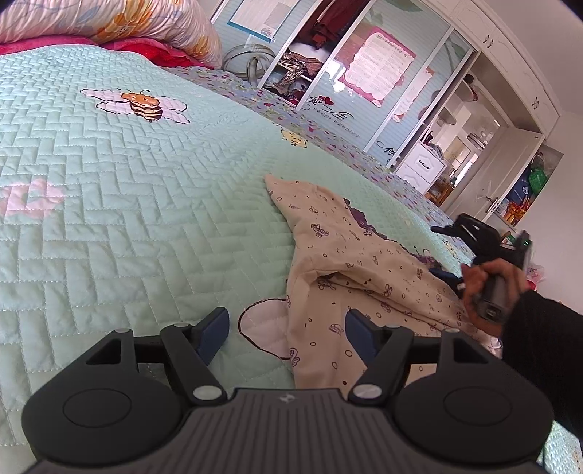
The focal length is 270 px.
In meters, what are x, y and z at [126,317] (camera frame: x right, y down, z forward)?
(-0.076, 0.033, 0.111)

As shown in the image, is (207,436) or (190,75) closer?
(207,436)

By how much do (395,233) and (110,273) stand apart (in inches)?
17.76

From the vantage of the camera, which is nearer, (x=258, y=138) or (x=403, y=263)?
(x=403, y=263)

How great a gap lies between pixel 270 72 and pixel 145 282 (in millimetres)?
2257

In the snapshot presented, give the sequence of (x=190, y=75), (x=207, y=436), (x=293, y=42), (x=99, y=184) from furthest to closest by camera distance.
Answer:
1. (x=293, y=42)
2. (x=190, y=75)
3. (x=99, y=184)
4. (x=207, y=436)

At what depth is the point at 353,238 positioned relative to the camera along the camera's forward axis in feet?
0.940

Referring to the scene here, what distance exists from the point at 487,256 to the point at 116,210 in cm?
44.4

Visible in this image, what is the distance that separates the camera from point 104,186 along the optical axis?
16.3 cm

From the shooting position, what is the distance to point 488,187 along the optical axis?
2289mm

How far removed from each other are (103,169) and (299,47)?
7.553ft

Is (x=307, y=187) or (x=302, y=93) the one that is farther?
(x=302, y=93)

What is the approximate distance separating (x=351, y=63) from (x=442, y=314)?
2184mm

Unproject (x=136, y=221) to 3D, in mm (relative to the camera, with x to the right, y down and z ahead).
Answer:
(-99, -18, 159)

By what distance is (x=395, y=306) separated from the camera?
9.56 inches

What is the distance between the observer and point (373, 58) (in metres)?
1.715

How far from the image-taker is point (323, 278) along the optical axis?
0.218 m

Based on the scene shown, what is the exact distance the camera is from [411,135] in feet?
6.747

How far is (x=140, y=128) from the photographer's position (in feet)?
0.833

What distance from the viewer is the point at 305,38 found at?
1.759 m

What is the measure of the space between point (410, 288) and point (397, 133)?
2.222 metres

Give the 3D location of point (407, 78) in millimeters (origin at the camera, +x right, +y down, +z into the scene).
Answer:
(1019, -1418, 1777)

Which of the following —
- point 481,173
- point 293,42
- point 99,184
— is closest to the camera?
point 99,184
